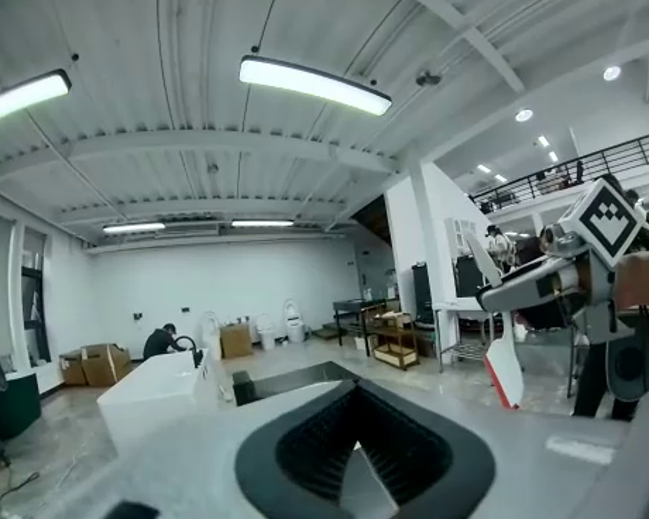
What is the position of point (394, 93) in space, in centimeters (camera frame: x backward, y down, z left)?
(-182.2, -170.9, -65.8)

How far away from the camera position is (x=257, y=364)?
3511mm

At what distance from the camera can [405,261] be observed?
3457 millimetres

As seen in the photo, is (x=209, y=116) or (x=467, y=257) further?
(x=467, y=257)

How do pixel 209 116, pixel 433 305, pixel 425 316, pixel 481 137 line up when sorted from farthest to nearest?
pixel 481 137 → pixel 425 316 → pixel 433 305 → pixel 209 116

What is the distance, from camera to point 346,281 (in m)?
5.98

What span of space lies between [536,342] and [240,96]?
381.3cm

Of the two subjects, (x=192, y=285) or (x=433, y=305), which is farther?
(x=192, y=285)

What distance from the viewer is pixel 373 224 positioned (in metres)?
4.91

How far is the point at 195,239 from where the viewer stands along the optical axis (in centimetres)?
442.3

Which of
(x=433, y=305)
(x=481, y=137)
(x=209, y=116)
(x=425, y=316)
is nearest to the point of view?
(x=209, y=116)

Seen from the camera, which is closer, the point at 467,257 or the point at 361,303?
the point at 467,257

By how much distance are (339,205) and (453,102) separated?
3035 millimetres

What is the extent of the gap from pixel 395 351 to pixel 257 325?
3.22 meters

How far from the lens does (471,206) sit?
466.3 centimetres

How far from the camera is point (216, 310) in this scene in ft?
15.30

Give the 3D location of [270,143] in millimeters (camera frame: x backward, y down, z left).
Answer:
(-2336, -1350, 645)

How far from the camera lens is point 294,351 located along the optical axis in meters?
4.07

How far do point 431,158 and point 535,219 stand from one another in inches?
252.78

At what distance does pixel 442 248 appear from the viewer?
2460mm

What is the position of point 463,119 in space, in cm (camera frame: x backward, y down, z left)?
(-194.2, -167.7, -154.5)

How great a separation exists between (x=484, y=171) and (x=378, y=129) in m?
5.37

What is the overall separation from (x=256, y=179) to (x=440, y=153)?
8.967 feet
